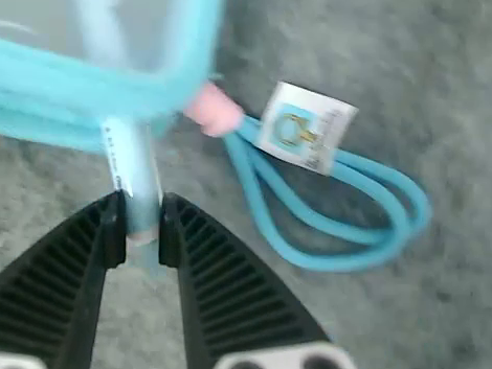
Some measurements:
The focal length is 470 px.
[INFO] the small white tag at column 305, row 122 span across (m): 0.032
